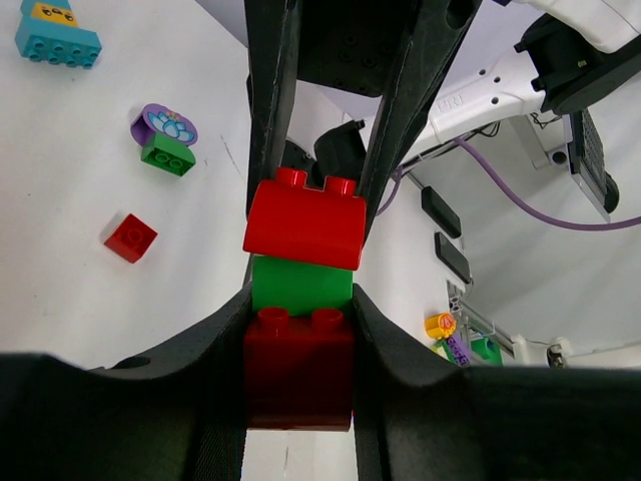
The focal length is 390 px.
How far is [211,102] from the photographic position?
20.98 inches

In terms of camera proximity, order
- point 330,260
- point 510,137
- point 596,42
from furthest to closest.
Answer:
1. point 510,137
2. point 596,42
3. point 330,260

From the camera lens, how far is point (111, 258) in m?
0.357

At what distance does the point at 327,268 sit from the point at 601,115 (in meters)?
0.984

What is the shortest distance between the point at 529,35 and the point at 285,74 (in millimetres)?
376

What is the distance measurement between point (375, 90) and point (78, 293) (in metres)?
0.297

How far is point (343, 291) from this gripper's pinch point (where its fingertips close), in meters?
0.032

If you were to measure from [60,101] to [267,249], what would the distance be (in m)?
0.385

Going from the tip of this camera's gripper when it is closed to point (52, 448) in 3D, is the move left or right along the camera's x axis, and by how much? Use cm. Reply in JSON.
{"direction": "left", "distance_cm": 2.0}

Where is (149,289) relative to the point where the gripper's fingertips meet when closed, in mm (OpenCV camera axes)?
(-156, 26, 223)

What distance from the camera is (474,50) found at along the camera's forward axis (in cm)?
67.4

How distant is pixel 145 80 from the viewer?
1.514 ft

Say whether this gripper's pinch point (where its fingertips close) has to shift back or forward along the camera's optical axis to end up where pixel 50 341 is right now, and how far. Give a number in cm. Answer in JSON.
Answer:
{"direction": "forward", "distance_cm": 15.0}

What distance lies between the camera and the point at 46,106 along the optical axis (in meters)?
0.363

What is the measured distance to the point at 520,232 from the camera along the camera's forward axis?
3.958 ft

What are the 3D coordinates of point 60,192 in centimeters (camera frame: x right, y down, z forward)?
(-23.0, -4.5, 34.5)

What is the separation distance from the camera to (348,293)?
121 millimetres

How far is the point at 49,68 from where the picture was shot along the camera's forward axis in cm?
37.9

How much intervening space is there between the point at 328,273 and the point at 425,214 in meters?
0.857

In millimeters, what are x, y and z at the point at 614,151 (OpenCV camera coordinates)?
(697, -215, 915)

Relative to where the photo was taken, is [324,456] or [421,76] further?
[324,456]

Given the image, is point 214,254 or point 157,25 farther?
point 157,25

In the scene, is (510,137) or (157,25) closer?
(157,25)

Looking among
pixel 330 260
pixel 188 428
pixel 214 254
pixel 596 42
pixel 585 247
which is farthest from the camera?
pixel 585 247

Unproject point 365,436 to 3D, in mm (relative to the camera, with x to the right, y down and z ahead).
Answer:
(11, 45, 91)

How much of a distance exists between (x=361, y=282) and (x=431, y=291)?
0.243m

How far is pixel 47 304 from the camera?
0.307m
